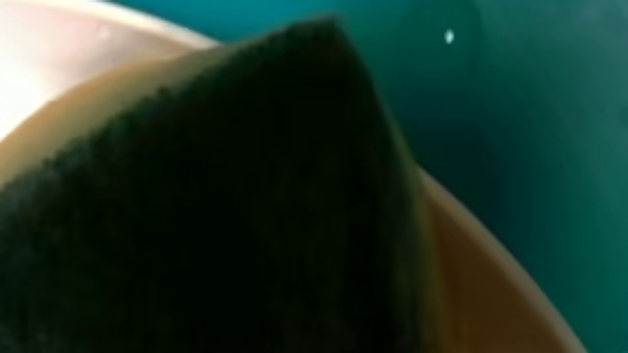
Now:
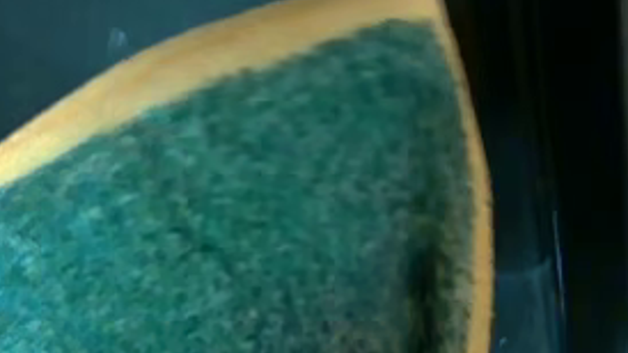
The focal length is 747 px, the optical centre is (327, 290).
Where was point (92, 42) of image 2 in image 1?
out of view
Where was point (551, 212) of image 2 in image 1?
out of view
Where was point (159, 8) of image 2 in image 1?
out of view
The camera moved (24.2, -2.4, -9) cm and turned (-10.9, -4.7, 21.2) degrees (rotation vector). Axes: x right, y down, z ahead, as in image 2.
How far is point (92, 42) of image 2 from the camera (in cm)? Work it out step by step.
In image 1: out of view, so can't triangulate
Depth ≈ 13.1 cm
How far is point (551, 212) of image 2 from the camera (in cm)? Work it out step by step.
In image 1: out of view, so can't triangulate
Depth ≈ 12.9 cm
